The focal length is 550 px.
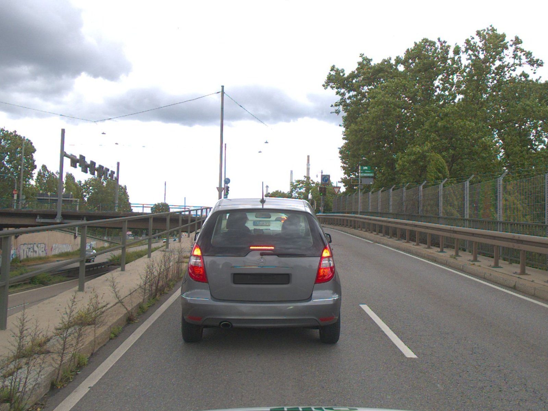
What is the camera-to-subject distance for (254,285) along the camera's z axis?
5.77 metres

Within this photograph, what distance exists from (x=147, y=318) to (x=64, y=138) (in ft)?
171

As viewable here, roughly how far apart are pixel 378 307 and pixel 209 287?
356 centimetres

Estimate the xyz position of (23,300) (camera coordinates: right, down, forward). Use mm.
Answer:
(-16806, 6098, 37428)

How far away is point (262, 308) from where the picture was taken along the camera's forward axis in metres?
5.59

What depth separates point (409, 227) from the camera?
66.7 feet

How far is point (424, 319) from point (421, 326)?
49 centimetres

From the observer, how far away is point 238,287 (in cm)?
567

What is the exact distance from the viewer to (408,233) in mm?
20772

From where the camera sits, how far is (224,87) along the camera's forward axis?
169 ft

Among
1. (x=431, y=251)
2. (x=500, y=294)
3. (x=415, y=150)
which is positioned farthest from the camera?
(x=415, y=150)

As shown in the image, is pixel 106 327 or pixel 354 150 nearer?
pixel 106 327

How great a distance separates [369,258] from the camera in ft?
52.2

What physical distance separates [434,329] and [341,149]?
37.3m

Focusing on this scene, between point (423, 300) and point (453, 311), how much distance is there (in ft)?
2.93

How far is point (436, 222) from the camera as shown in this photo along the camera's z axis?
1962 centimetres

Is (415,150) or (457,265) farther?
(415,150)

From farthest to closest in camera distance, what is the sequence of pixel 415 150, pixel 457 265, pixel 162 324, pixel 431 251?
pixel 415 150
pixel 431 251
pixel 457 265
pixel 162 324

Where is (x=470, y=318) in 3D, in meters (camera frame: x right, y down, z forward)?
(2.73, 1.50, 7.67)

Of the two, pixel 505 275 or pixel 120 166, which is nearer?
pixel 505 275

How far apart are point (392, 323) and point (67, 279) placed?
51.9m

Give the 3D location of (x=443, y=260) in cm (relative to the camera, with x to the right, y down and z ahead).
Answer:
(461, 144, 1496)

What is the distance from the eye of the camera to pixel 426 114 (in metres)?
40.1
